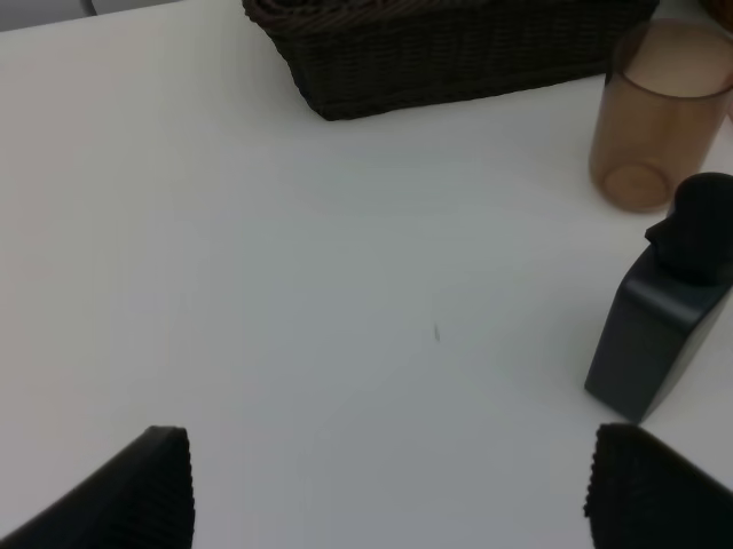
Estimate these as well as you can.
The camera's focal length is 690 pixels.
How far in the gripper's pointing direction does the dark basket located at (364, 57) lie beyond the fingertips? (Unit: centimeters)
~36.2 centimeters
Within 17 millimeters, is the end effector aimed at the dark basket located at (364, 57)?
no
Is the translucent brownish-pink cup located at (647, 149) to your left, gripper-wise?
no
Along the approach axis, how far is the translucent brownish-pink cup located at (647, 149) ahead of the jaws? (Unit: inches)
~10.9 inches
